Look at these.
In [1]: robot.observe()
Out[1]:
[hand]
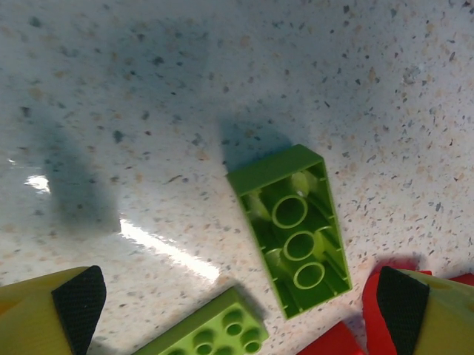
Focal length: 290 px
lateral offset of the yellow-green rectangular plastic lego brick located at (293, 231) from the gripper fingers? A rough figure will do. 2 centimetres to the right to line up with the yellow-green rectangular plastic lego brick located at (293, 231).
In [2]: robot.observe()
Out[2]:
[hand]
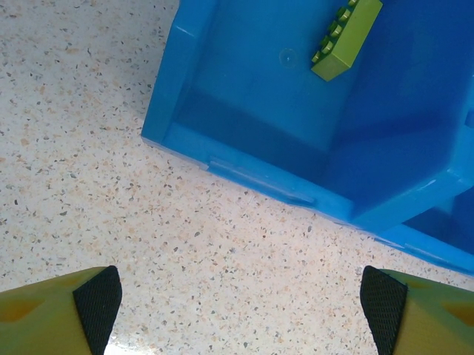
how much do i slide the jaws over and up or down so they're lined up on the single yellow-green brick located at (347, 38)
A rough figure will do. 8 centimetres to the right and 7 centimetres up, roughly.
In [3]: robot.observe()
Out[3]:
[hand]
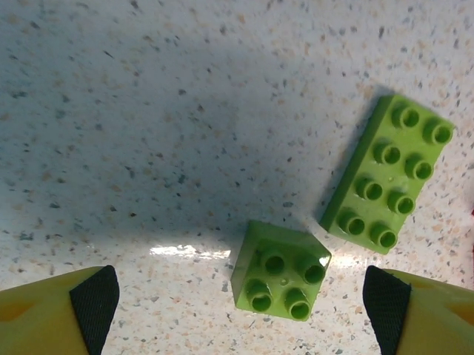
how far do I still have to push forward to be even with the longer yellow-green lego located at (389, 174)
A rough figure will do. Something like 4 centimetres.
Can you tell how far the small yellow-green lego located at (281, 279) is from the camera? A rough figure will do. Estimated at 11 centimetres.
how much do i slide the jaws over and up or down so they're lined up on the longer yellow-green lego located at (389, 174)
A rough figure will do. 6 centimetres to the right and 2 centimetres up should do it.
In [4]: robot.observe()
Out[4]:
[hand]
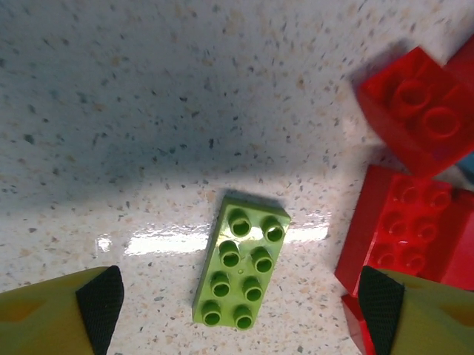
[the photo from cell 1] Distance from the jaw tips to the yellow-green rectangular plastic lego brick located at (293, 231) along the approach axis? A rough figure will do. Something like 2 centimetres.
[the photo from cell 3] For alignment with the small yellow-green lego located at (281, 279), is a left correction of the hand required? No.
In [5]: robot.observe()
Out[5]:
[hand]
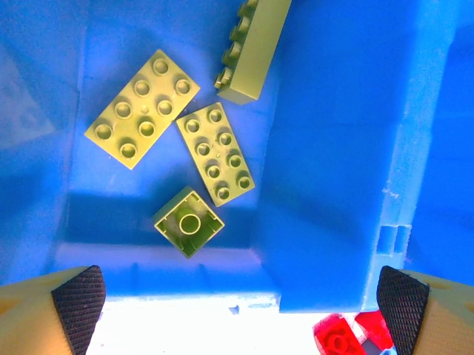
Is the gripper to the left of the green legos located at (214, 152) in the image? No.
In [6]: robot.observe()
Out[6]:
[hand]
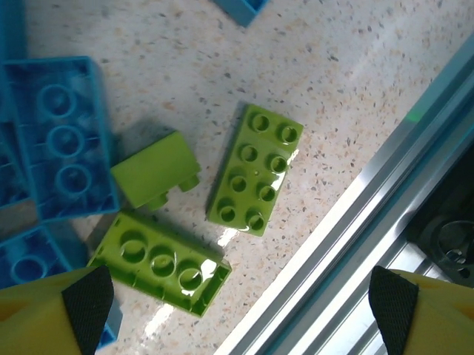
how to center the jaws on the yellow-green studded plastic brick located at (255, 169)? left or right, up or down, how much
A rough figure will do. Slide 1 centimetre to the right and 1 centimetre up.
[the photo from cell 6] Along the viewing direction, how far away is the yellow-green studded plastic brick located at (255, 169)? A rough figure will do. 15 centimetres or so.
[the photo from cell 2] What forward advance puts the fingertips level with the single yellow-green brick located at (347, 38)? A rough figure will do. Around 18 centimetres to go.
